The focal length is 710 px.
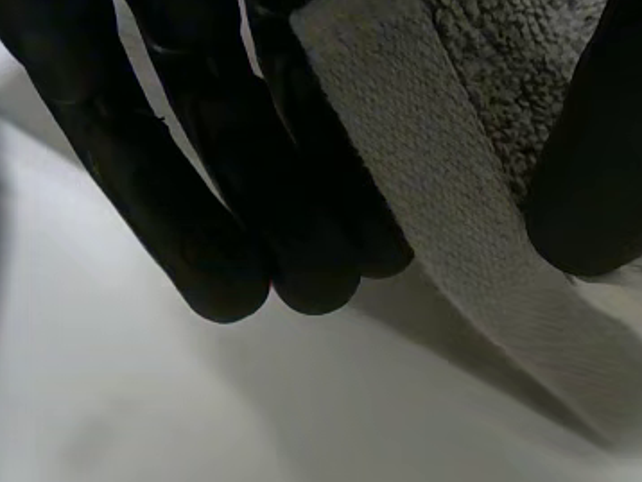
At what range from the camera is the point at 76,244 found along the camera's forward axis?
256mm

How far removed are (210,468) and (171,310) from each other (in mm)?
55

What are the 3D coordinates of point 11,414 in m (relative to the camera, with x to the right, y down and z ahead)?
(-0.097, 0.055, 0.226)

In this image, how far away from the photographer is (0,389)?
0.760ft

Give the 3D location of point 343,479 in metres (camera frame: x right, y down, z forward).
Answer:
(0.006, 0.064, 0.184)

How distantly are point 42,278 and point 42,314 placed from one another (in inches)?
0.57

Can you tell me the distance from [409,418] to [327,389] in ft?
0.08

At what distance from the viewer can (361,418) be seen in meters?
0.19

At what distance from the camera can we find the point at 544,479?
0.17 m

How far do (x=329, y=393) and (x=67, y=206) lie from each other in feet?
0.42

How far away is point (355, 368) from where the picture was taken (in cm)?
19.8

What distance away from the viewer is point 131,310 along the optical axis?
0.23m

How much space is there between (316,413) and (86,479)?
0.07 metres

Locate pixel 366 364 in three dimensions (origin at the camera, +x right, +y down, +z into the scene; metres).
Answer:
(0.013, 0.035, 0.197)

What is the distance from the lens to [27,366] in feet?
0.77

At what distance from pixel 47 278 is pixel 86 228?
22 mm

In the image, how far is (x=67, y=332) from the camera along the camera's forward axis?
23.7cm

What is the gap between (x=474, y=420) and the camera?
18.1 cm
